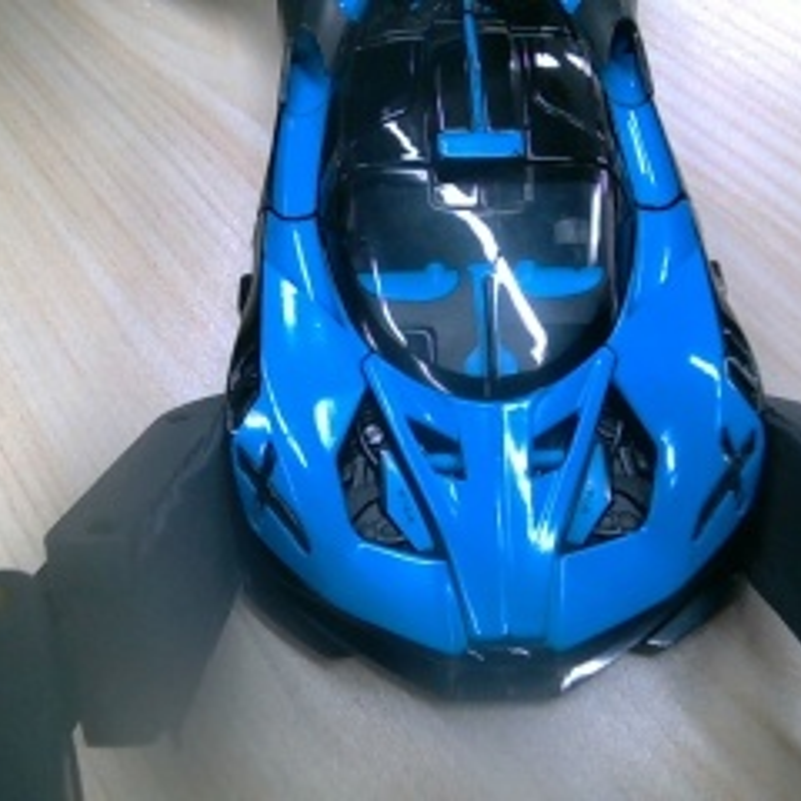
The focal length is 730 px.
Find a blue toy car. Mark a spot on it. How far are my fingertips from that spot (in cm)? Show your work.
Where the fingertips would meet: pixel (483, 441), depth: about 11.2 cm
Blue toy car: pixel (492, 392), depth: about 8.1 cm
Ahead = object depth - fingertip depth = 8.1 - 11.2 = -3.1 cm
Right of the fingertips: about -0.1 cm
Down from the fingertips: about -0.7 cm
Total distance = sqrt(ahead^2 + right^2 + down^2) = sqrt((-3.1)^2 + (-0.1)^2 + (-0.7)^2) = 3.2 cm
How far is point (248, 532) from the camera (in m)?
0.082
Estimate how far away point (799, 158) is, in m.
0.144
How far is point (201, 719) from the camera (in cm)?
9.4
